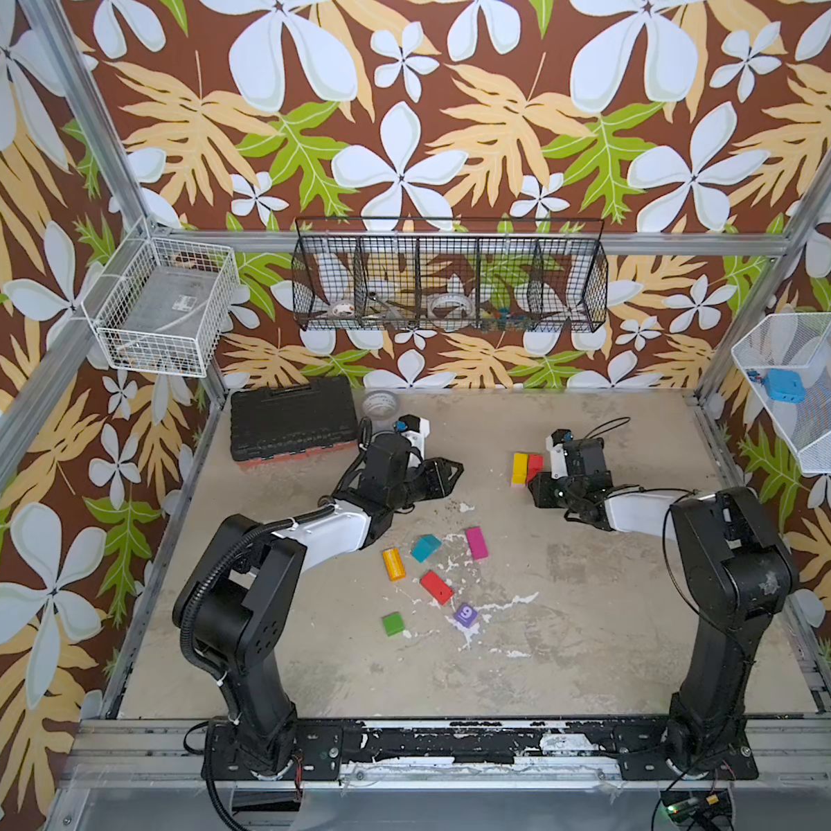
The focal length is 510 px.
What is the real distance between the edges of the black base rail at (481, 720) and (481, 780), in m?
0.078
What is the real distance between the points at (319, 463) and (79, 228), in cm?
57.7
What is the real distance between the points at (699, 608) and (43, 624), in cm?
85.0
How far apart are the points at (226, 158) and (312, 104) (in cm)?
18.0
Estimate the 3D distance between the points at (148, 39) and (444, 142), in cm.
44.4
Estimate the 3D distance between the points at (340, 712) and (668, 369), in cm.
102.1
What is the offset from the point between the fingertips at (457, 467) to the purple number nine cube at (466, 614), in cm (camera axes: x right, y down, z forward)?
1.4, 25.2, -4.8
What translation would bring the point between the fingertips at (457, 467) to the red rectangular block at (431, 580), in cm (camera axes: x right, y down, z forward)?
-4.7, 21.1, 1.4
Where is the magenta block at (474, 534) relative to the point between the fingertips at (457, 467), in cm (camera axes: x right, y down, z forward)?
3.5, 13.6, 6.8
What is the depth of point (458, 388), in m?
1.271
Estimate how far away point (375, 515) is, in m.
0.702
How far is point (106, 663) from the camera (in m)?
0.850
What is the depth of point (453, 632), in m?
0.871
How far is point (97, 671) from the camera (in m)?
0.825
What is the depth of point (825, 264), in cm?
88.7
